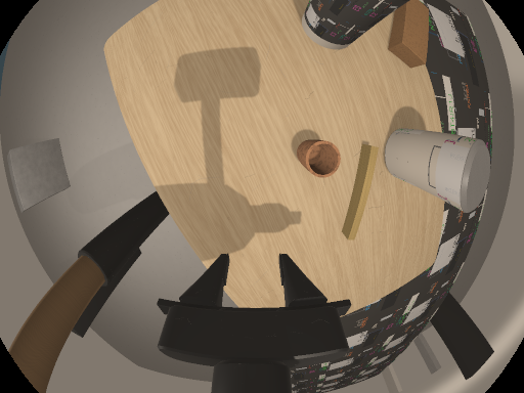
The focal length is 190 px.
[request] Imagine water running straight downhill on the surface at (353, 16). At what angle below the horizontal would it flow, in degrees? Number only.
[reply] 90
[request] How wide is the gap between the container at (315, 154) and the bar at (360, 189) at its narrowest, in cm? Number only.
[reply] 4.7
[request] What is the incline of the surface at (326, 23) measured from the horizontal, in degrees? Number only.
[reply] 90
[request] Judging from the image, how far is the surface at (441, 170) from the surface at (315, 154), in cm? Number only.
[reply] 13.0
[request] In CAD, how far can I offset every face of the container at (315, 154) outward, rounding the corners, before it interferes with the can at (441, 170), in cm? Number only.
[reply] 8.2
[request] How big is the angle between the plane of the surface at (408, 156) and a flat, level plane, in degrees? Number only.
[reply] 90
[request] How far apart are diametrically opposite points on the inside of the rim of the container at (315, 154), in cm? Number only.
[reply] 2.7
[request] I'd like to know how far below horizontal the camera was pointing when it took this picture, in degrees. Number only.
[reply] 70
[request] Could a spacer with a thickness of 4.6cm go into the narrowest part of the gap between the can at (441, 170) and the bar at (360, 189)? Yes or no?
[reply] No
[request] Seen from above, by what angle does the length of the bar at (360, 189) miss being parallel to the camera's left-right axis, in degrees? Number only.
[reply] 85
